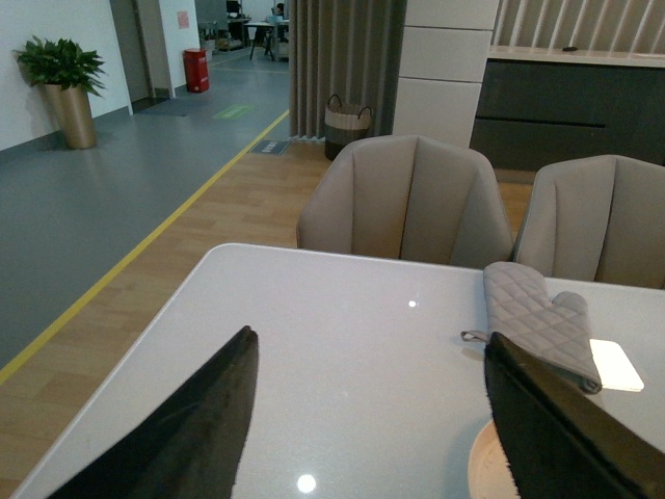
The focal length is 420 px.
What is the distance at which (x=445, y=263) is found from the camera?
0.989 metres

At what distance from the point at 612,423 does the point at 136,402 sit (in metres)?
0.544

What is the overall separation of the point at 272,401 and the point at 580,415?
0.482m

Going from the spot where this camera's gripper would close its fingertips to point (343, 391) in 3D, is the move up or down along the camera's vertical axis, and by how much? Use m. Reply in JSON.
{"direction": "down", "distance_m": 0.153}

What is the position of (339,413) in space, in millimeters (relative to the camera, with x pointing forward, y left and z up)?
(501, -9, -191)

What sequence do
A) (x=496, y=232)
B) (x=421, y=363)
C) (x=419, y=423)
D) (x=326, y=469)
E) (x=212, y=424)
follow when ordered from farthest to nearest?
(x=496, y=232) > (x=421, y=363) > (x=419, y=423) > (x=326, y=469) > (x=212, y=424)

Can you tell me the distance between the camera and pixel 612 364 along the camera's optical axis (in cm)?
58.6

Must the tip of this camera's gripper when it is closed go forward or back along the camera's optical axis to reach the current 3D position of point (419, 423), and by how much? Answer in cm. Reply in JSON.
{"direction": "forward", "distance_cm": 39.1}

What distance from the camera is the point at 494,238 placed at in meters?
0.871

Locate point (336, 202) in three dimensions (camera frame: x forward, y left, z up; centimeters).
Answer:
(94.1, -1.0, 12.0)

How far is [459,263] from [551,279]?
0.217 meters

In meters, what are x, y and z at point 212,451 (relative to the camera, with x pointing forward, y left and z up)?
(0.073, 0.021, -0.035)

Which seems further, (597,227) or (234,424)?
(597,227)

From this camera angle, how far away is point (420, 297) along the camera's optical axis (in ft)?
2.337

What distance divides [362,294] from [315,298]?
82 mm

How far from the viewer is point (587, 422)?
0.069 m

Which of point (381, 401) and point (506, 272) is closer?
point (381, 401)

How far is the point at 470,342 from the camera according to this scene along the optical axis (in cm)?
61.6

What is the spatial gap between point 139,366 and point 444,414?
0.403 metres

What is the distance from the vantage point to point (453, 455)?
0.456 meters

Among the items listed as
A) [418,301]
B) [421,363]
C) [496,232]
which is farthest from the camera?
[496,232]

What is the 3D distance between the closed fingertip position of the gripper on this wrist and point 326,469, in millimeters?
395

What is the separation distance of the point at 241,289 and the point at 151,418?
664mm

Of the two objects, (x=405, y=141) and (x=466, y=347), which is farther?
(x=405, y=141)

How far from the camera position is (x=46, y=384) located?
1417 mm

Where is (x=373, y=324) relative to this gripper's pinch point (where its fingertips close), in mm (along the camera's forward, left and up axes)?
(545, -56, -87)

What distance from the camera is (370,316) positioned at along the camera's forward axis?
665mm
